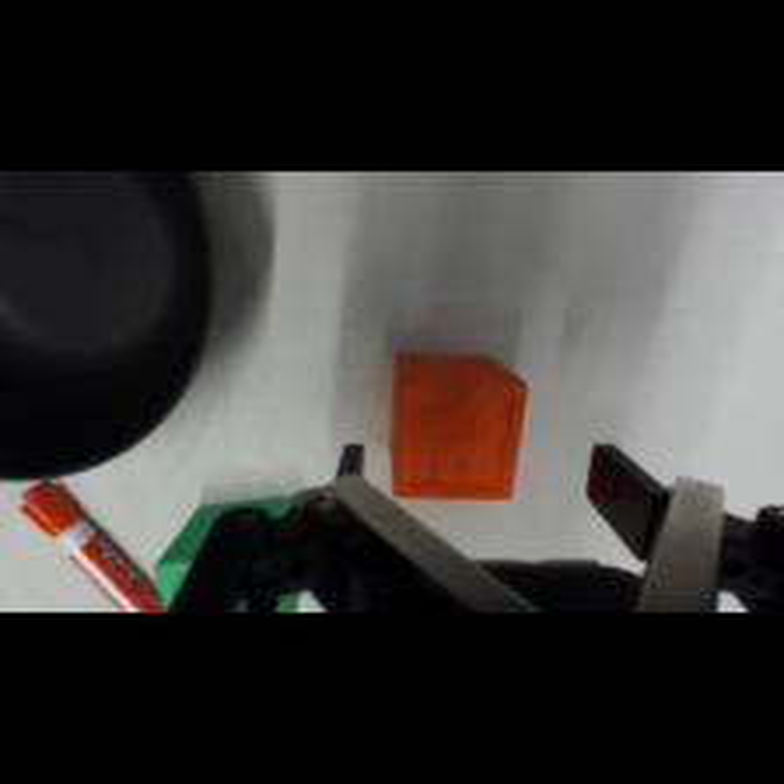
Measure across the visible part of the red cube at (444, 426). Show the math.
True span ~ 5.3 cm
Edges: (394, 424), (520, 431)
Apparent span = sqrt((520 - 394)**2 + (431 - 424)**2) = 126 px
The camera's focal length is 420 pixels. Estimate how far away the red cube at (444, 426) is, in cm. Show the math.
Distance = focal length * true span / apparent span = 420 * 5.3 / 126 = 17.7 cm
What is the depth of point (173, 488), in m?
0.237
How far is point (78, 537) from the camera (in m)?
0.232
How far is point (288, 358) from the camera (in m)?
0.218
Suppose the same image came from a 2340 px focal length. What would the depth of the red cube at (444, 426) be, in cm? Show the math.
Distance = focal length * true span / apparent span = 2340 * 5.3 / 126 = 98.4 cm
